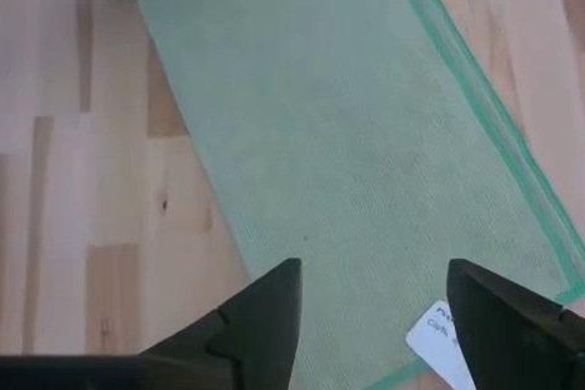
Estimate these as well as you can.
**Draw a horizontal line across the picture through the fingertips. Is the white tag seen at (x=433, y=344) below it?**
yes

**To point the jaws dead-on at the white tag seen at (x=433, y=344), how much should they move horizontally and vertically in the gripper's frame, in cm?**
right by 5.0, down by 11.6

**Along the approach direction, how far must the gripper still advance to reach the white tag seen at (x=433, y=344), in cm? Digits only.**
11.3

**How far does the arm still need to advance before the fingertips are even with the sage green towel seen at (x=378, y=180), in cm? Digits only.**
16.9

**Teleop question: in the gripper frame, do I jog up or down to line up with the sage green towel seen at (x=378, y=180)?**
down

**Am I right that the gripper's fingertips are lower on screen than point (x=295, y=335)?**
no

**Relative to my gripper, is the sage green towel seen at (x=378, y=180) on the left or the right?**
right

